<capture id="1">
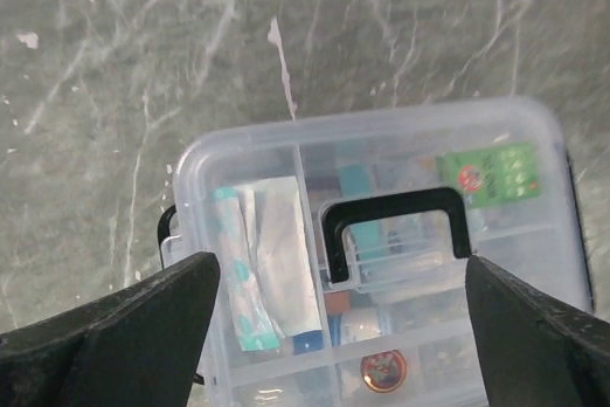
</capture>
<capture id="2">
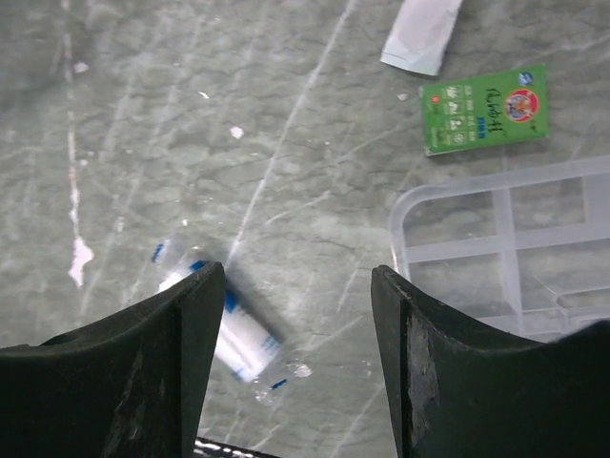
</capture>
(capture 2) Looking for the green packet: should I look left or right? right
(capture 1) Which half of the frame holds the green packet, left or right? right
